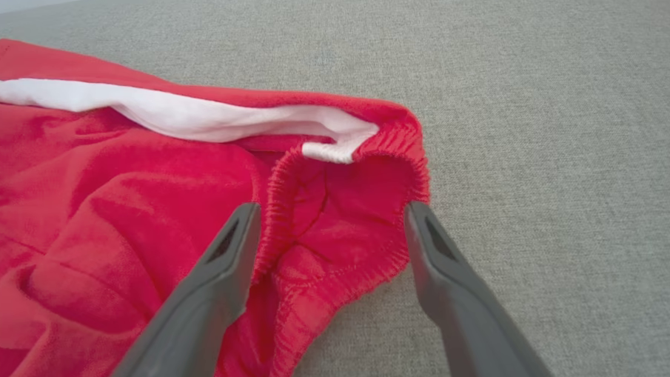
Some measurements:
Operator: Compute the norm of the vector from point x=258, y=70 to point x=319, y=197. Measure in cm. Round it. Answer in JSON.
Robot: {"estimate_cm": 12}
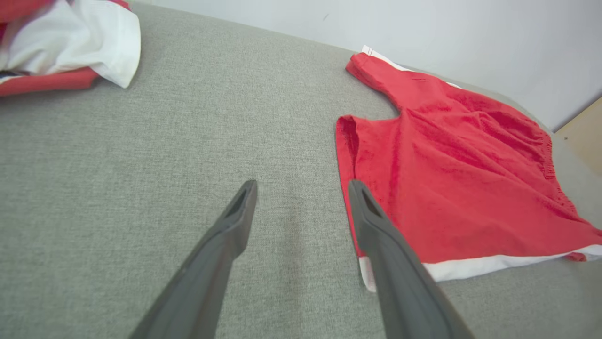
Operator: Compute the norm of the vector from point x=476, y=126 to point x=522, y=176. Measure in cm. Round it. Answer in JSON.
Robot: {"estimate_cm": 8}
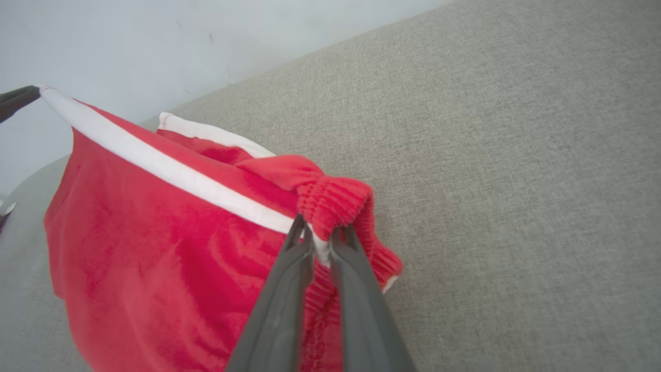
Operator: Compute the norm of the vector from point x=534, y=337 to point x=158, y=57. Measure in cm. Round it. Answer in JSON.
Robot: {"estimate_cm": 56}
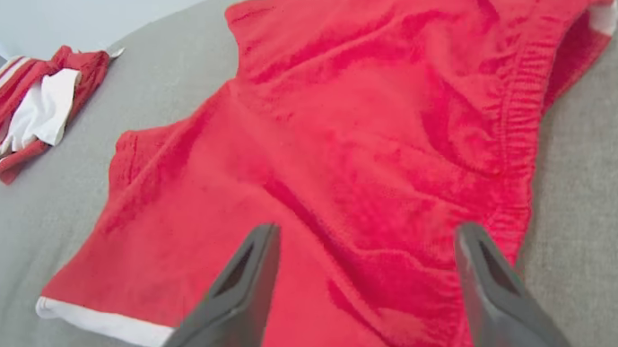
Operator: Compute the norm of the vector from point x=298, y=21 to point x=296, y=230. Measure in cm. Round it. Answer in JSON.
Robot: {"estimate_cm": 19}
